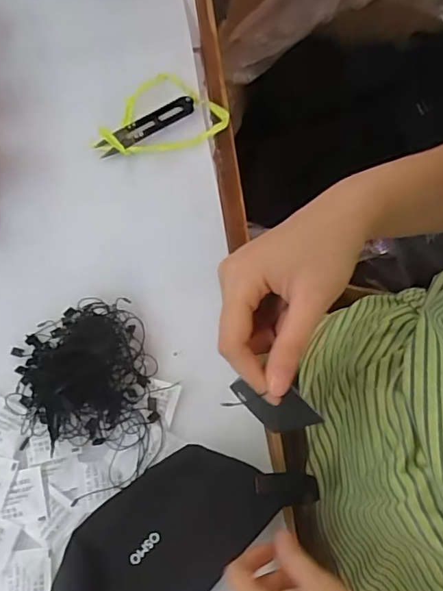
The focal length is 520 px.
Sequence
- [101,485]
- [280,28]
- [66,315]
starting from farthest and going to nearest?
[280,28] > [66,315] > [101,485]

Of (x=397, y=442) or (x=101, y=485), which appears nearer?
(x=397, y=442)

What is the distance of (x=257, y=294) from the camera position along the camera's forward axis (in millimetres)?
301

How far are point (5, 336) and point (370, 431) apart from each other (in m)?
0.310

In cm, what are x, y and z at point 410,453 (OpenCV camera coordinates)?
(12.8, 10.8, 34.1)

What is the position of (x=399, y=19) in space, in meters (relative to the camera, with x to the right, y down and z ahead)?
(0.319, -0.480, 1.039)

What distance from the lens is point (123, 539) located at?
34.8cm

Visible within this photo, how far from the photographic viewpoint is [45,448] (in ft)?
1.310

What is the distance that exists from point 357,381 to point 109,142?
31.7 centimetres

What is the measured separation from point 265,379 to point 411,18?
0.969 meters

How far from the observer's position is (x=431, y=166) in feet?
1.112

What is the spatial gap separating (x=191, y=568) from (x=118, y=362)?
17.0 centimetres

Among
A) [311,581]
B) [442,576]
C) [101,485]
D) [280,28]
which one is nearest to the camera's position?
[311,581]

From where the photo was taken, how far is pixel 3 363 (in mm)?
435

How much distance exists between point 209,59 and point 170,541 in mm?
471

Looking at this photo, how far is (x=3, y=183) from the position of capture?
50.6 cm

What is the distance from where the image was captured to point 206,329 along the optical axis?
45.7 cm

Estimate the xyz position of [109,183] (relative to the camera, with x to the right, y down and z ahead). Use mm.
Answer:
(-106, -100, 514)

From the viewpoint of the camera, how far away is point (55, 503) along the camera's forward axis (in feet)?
1.255

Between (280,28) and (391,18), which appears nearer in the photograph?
(280,28)

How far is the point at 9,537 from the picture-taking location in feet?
1.213

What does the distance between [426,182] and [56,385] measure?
0.286 meters

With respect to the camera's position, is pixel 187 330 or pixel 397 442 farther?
pixel 187 330
